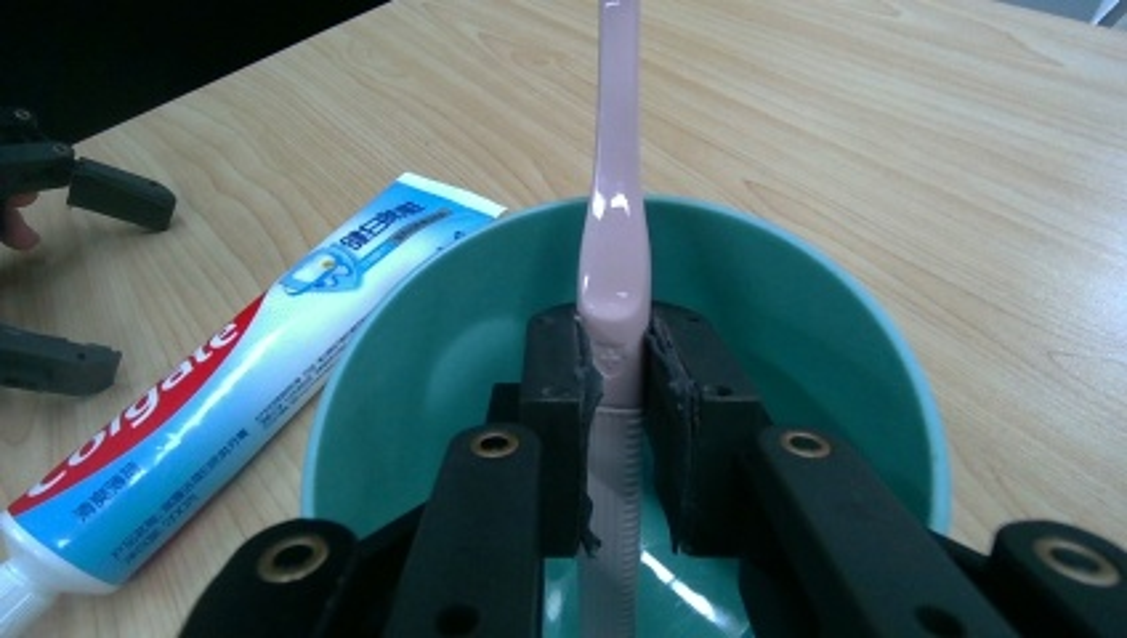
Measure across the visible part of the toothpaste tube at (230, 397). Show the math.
True size ≈ 3.6 cm
Endpoints: (194, 354), (266, 439)
Apparent size = √((266 - 194)² + (439 - 354)²) = 111 px
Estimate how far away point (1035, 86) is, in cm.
27.0
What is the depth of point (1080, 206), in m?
0.222
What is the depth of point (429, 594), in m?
0.049
